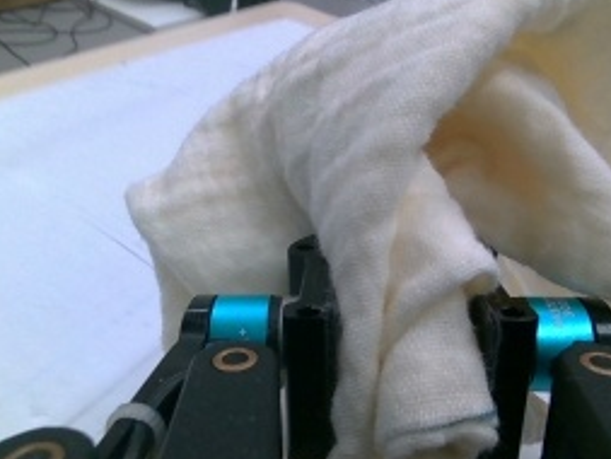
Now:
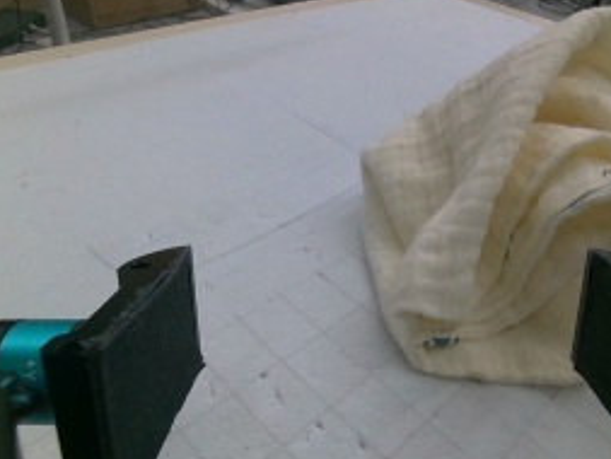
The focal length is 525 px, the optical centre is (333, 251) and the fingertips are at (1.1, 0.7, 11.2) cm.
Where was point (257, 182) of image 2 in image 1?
[38, 352]
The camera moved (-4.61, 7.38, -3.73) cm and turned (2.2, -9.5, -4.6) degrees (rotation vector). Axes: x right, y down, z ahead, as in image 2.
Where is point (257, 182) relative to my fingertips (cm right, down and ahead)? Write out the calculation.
Same point in image 1: (38, 352)
Lens distortion: small
Corrected for the turn = (38, 352) rotated by (-2.2, 9.5, 4.6) degrees = (135, 346)
Disparity in y = 346 − 182 = 164 px
Pixels from centre = 346 − 251 = 95 px
Depth = (focal length × move down − pixels from centre × move ahead) ÷ disparity = (525 × 7.38 − 95 × (-3.73)) ÷ 164 = (3874.5 − (-354.35)) ÷ 164 = 4228.85 ÷ 164 = 25.8 cm
Right of the camera = (x − centre x) × depth ÷ focal length = (257 − 333) × 25.8 ÷ 525 = -3.7 cm
Down from the camera = (y − centre y) × depth ÷ focal length = (182 − 251) × 25.8 ÷ 525 = -3.4 cm
Offset = (right, down, depth) − fingertips = (-3.7, -3.4, 25.8) − (1.1, 0.7, 11.2) = (-4.8, -4.1, 14.6) cm
Between the fingers? no
